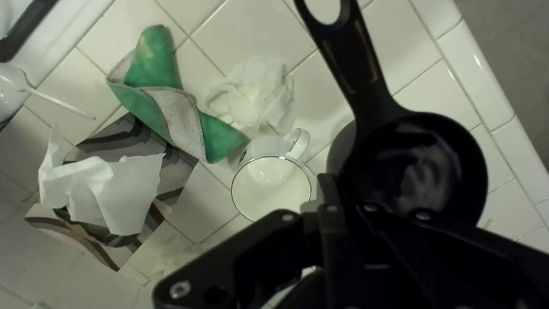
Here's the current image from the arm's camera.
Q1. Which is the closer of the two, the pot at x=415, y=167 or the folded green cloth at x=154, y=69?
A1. the pot

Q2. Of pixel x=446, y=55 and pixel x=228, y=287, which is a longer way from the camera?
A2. pixel x=446, y=55

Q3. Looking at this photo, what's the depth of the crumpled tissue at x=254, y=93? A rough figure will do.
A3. 0.40m

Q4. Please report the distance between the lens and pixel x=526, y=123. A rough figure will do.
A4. 1.43m

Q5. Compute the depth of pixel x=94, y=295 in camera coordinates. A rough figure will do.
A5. 0.49m

